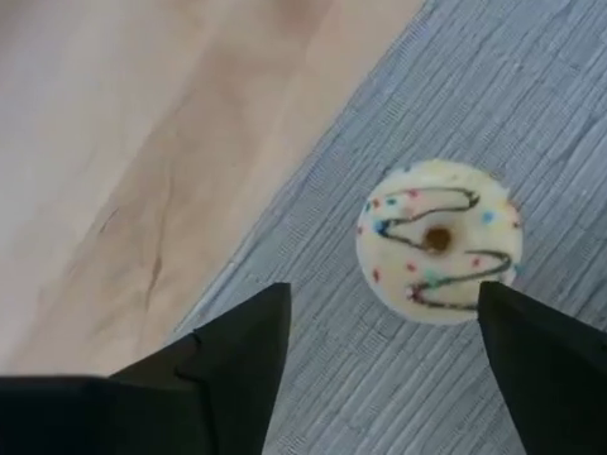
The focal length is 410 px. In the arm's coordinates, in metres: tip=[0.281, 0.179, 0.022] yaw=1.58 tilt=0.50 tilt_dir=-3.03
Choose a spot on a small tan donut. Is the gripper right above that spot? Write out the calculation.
Small tan donut: pixel (440, 238)
Spot straight below the gripper: (387, 302)
Error right in the picture ≈ 0.016 m
Error up in the picture ≈ 0.019 m
Picture right, in the arm's axes = (cos(yaw), sin(yaw)) = (cos(1.58), sin(1.58)) = (-0.009, 1.000)
Picture up, in the arm's axes = (-sin(yaw), cos(yaw)) = (-1.000, -0.009)
Move = error right × picture right + error up × picture up = 0.016 × (-0.009, 1.000) + 0.019 × (-1.000, -0.009) = (-0.019, 0.016) m
New position = tip + move = (0.281, 0.179) + (-0.019, 0.016) = (0.262, 0.195) m
Distance to move = √((-0.019)² + 0.016²) = 0.025 m
Lined up (within 0.02 m)? 0.025 ≥ 0.02, so no
